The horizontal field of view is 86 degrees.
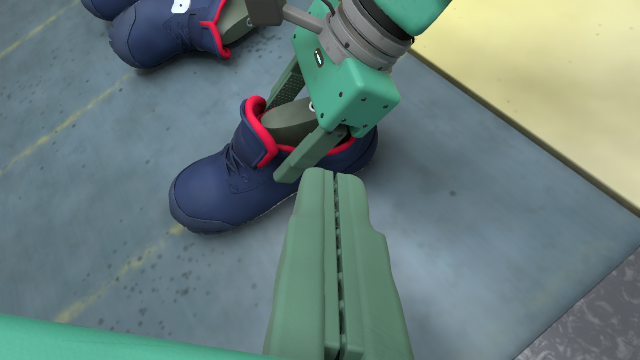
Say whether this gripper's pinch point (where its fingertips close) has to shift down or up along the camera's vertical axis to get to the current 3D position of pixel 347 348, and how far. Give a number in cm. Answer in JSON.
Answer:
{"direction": "down", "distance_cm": 3.5}

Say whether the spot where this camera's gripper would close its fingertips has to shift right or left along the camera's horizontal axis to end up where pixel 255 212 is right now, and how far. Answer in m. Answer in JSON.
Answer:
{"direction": "left", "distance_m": 0.077}

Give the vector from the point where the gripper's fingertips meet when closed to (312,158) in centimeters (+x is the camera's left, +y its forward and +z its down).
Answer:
(1.0, 17.3, -1.7)

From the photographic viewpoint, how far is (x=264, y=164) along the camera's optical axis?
34.1 cm

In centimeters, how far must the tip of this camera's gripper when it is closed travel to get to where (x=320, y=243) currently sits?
6.3

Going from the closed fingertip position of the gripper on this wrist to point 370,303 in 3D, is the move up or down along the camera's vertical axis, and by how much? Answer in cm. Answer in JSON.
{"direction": "down", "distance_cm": 3.0}

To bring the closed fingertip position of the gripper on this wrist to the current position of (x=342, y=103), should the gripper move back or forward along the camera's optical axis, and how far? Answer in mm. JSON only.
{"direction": "forward", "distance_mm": 107}

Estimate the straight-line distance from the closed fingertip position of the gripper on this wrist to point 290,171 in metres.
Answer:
0.189

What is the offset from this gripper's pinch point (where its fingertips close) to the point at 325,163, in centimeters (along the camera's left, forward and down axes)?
(-0.2, 21.5, -1.4)

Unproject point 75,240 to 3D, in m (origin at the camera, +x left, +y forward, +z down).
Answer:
(0.339, 0.476, 0.084)

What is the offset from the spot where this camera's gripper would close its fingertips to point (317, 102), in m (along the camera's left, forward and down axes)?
(0.005, 0.130, -0.059)

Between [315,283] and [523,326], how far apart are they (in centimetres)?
32.0

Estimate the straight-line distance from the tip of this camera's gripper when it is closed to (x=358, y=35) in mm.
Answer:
143

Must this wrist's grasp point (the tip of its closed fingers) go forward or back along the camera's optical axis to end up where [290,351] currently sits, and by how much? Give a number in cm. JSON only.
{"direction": "back", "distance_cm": 8.6}

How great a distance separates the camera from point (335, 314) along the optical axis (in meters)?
0.070

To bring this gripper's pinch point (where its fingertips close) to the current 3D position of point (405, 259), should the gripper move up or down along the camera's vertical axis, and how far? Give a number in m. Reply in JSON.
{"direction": "down", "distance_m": 0.086}

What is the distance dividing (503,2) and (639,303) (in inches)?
14.76

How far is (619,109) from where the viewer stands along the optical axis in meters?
0.359

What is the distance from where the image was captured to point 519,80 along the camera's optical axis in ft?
1.314

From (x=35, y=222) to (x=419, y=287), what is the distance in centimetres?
54.7
